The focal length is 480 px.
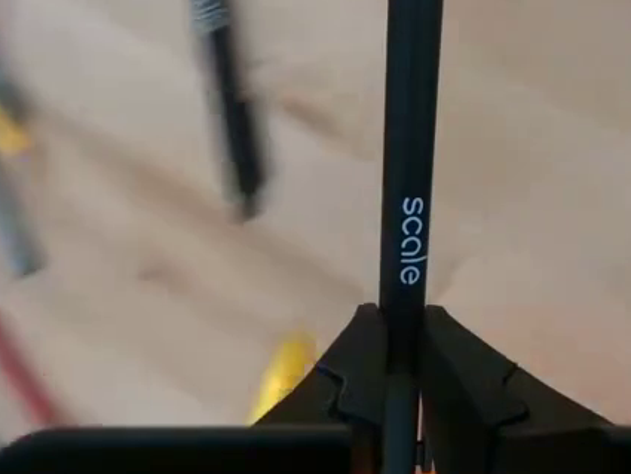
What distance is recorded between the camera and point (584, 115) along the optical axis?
0.144 metres

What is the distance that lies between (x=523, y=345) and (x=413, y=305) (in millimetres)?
107

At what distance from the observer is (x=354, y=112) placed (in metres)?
0.165

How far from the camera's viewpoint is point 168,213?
200mm

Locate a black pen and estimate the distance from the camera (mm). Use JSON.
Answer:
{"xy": [407, 195], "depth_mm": 84}

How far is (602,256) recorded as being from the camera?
156 millimetres

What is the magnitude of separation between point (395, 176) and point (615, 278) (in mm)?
118

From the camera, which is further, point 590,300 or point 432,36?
point 590,300

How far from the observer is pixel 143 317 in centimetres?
22.3

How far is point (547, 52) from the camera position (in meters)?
0.142

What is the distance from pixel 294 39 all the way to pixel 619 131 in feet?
0.357

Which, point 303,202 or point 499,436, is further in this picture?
point 303,202

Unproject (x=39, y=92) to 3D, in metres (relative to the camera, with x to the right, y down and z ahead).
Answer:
(-0.107, -0.056, 0.198)

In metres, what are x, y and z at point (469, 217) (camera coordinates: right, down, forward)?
(0.054, -0.007, 0.165)

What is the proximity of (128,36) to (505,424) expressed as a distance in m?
0.178

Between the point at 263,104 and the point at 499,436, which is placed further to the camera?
the point at 263,104

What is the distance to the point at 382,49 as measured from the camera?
0.510ft

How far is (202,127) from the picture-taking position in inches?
7.21
